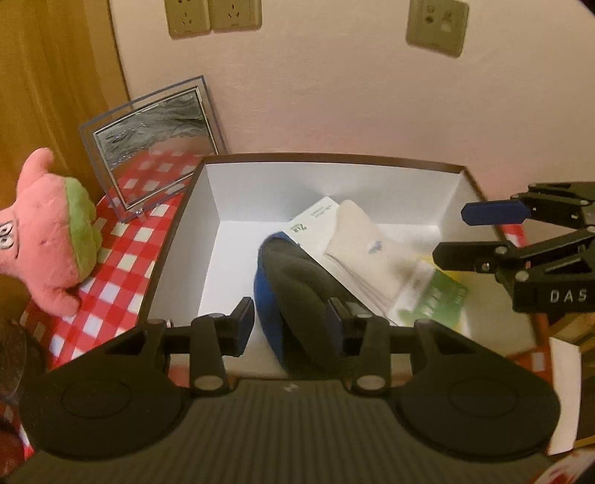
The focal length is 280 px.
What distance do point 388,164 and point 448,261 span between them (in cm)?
18.8

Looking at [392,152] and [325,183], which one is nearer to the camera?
[325,183]

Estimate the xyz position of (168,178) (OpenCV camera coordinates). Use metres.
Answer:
(-0.204, -0.097, 0.427)

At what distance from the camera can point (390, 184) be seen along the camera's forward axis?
0.33 m

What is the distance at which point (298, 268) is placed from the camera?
0.26 meters

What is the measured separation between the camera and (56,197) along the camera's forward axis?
0.859 ft

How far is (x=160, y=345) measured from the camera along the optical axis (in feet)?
0.25

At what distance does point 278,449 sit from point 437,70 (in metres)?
0.44

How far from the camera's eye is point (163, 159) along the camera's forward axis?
40.7cm

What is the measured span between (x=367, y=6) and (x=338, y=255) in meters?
0.34

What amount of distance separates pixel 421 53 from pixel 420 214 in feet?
0.78

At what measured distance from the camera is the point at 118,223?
40.6 centimetres

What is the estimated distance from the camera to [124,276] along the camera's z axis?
0.34 m

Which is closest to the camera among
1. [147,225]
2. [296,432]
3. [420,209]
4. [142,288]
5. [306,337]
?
[296,432]

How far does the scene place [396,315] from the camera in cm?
25.8

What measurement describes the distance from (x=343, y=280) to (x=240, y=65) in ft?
1.19

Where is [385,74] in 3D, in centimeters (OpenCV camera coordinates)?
(13.9, -23.7, 34.0)

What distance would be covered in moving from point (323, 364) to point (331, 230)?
0.15 m

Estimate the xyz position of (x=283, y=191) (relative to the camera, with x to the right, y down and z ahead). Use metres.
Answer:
(-0.009, -0.057, 0.355)

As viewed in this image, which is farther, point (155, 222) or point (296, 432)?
point (155, 222)

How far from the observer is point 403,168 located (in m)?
0.31

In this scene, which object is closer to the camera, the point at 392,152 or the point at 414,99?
the point at 414,99

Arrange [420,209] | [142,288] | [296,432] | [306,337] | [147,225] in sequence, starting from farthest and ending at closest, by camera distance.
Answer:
[147,225], [420,209], [142,288], [306,337], [296,432]
